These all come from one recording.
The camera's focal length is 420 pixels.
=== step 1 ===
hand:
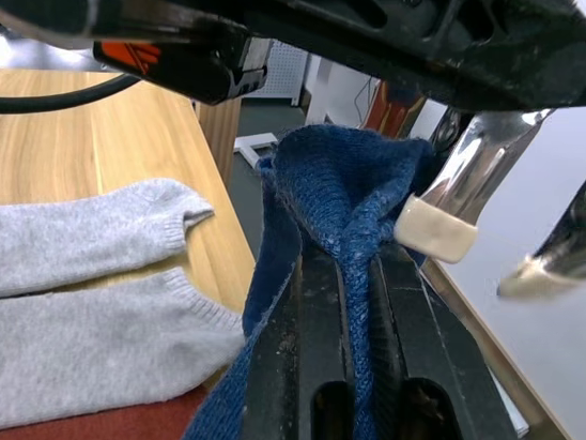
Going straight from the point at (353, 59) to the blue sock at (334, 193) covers 1.3 inches.
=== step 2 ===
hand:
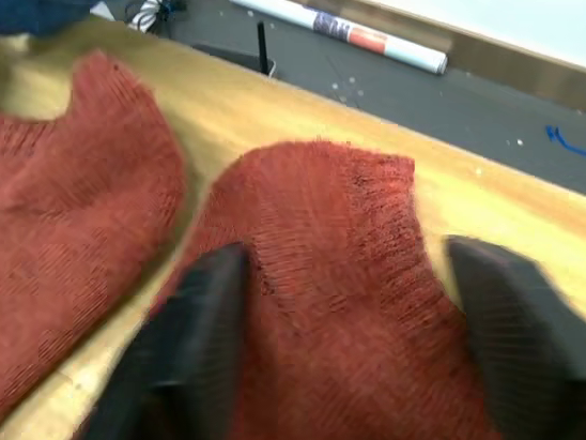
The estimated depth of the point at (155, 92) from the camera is 5.0 inches.
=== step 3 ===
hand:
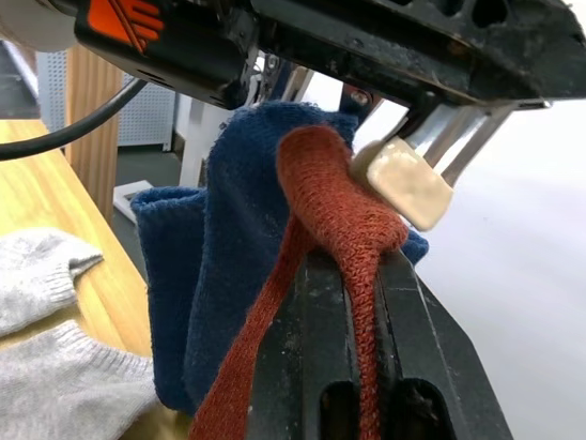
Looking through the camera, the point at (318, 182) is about 3.6 inches away.
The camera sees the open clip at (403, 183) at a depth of 3.7 inches.
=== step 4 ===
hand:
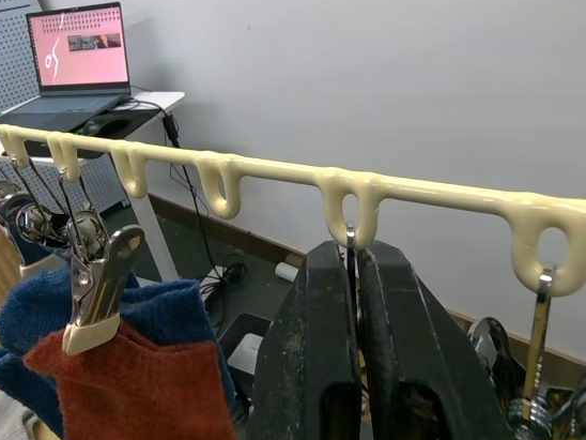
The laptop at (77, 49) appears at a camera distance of 42.9 inches.
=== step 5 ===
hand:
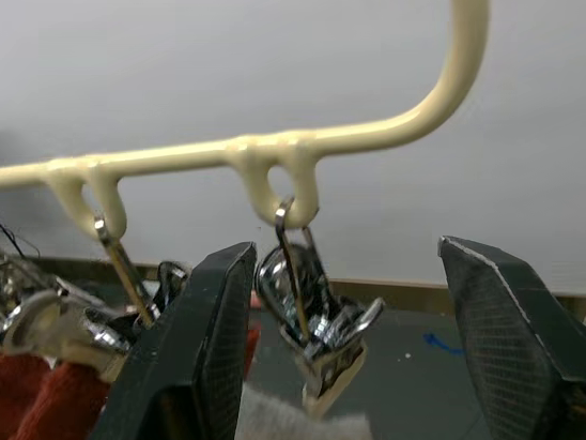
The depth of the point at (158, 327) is 2.8 inches.
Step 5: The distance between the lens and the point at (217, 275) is 3.2 inches.
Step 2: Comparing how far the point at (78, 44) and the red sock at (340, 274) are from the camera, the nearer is the red sock at (340, 274).
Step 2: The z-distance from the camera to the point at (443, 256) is 4.1 inches.
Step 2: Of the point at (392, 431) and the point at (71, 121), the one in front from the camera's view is the point at (392, 431).
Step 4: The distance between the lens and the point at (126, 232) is 5.9 inches.
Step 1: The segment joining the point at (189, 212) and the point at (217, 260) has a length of 1.8 inches.
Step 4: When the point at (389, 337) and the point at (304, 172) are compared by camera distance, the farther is the point at (304, 172).
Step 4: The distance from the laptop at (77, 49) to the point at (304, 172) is 47.9 inches.
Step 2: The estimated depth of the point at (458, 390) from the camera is 3.4 inches.
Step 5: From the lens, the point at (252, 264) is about 3.9 inches away.
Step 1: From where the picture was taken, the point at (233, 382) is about 3.2 inches away.
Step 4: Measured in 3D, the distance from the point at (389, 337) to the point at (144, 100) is 42.3 inches.
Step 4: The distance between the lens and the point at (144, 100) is 40.3 inches.
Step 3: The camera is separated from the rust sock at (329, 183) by 3.5 inches.
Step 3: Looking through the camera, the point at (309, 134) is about 4.0 inches away.
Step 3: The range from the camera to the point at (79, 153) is 16.5 inches.
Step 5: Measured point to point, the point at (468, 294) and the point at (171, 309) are 2.4 inches apart.
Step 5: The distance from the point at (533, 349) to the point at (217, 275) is 2.2 inches.
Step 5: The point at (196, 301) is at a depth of 2.9 inches.
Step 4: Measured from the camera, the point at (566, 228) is 3.0 inches away.
